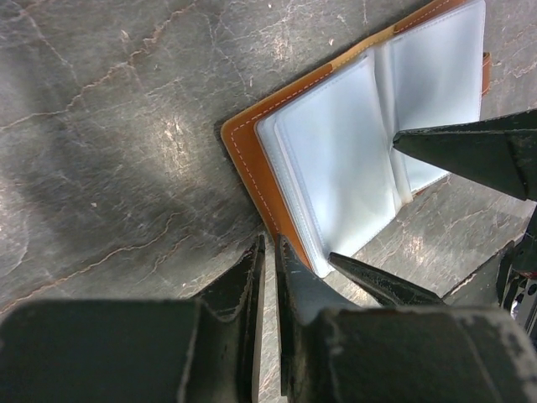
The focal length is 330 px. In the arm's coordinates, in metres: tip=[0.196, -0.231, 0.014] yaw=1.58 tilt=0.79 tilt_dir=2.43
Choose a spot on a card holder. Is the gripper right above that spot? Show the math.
Card holder: at (239, 138)
Where the gripper would land: (260, 240)
Error right in the image ≈ -0.014 m
Error up in the image ≈ 0.049 m
Image right, in the arm's axes = (cos(yaw), sin(yaw)) = (cos(1.58), sin(1.58)) = (-0.009, 1.000)
Image up, in the arm's axes = (-sin(yaw), cos(yaw)) = (-1.000, -0.009)
Move = error right · image right + error up · image up = -0.014 · (-0.009, 1.000) + 0.049 · (-1.000, -0.009) = (-0.049, -0.014) m
Goal = tip + move = (0.196, -0.231) + (-0.049, -0.014) = (0.147, -0.245) m
Distance to move = √((-0.049)² + (-0.014)²) = 0.051 m
Lined up (within 0.02 m)? 0.051 ≥ 0.02, so no
